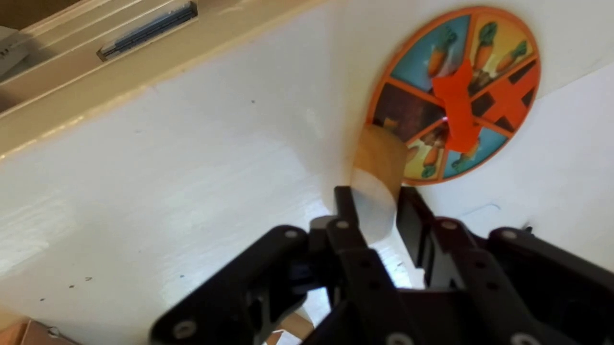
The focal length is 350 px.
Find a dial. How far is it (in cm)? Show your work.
Location: (412, 108)
Endpoints: (392, 132), (536, 42)
Size in pixels = sqrt((536 - 392)**2 + (132 - 42)**2) = 170 px
Actual size ~ 8.2 cm
Distance from the camera = focal length * actual size / size in pixels = 350 * 8.2 / 170 = 16.9 cm
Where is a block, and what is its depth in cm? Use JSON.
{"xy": [380, 160], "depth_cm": 16.6}
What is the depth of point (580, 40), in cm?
18.2
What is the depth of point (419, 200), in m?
0.153
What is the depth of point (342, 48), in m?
0.149
